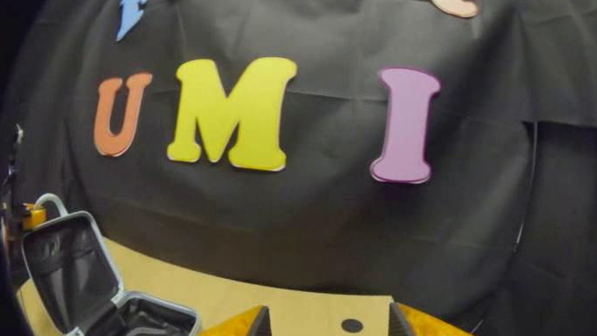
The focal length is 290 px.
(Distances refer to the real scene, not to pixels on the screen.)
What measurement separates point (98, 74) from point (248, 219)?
849 mm

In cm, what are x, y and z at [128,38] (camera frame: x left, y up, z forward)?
(61.9, 55.8, 81.3)

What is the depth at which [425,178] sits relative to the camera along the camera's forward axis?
0.715 meters

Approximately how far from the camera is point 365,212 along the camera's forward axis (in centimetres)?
75.3

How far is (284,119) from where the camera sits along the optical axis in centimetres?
75.3

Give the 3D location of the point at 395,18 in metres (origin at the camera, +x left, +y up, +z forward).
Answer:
(-0.263, 0.506, 0.707)

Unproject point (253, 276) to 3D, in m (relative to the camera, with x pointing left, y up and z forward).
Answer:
(0.143, -0.370, 0.821)

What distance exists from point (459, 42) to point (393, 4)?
22.9 cm

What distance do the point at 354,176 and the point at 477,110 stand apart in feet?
1.424

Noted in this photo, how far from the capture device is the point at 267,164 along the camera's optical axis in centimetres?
76.8

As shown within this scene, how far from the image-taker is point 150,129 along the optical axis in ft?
2.686

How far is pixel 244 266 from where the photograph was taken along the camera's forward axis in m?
0.819

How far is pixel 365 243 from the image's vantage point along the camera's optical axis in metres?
0.765

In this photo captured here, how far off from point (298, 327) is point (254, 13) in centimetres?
99.1

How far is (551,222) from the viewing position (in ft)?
2.028

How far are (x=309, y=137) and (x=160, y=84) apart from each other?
51.2cm

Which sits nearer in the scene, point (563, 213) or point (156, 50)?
point (563, 213)

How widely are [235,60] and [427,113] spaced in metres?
0.552

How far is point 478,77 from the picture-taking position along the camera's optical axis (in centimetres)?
70.2
